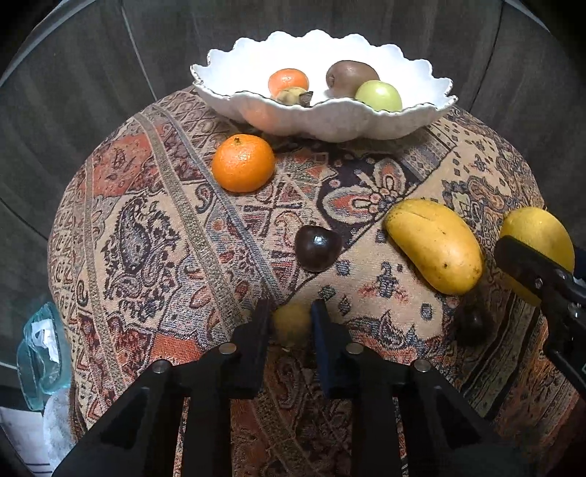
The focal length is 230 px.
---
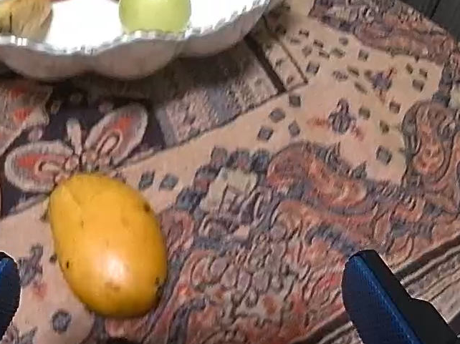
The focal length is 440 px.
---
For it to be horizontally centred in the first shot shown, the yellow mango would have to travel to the left.
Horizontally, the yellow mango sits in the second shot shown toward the left.
